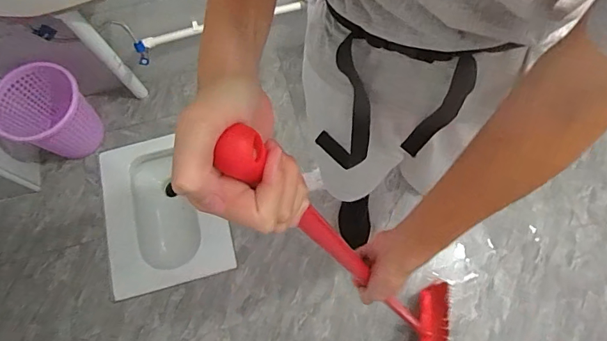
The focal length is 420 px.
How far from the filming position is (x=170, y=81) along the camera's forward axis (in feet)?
5.335

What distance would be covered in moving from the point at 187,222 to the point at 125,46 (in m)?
0.681

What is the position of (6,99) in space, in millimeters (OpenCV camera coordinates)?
(-935, -224, 1333)

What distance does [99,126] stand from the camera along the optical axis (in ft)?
5.009

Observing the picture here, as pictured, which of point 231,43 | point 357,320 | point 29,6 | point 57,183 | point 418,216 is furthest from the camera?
point 57,183

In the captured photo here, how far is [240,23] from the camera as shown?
0.304m

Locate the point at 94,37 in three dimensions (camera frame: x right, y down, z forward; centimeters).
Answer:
(-63.1, -40.3, 128.0)

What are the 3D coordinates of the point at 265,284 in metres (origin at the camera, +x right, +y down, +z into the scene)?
(-0.124, 0.370, 1.379)

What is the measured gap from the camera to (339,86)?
53.4 centimetres

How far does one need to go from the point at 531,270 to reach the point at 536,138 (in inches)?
47.10

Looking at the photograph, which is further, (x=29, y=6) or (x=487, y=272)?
(x=487, y=272)

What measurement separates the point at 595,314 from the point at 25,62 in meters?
1.961

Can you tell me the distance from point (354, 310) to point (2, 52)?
4.466ft

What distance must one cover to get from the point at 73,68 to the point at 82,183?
399 mm

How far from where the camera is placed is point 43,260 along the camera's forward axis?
4.655 feet

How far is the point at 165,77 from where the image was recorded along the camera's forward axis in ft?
5.321

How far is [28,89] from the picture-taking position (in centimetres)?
137.5

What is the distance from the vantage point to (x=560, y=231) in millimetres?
1385

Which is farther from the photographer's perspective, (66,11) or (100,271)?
(100,271)

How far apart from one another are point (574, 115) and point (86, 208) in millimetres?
1501

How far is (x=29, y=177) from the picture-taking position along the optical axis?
1.534 metres

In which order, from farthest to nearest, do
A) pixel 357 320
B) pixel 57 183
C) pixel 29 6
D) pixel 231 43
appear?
pixel 57 183, pixel 357 320, pixel 29 6, pixel 231 43

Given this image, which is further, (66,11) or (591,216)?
(591,216)
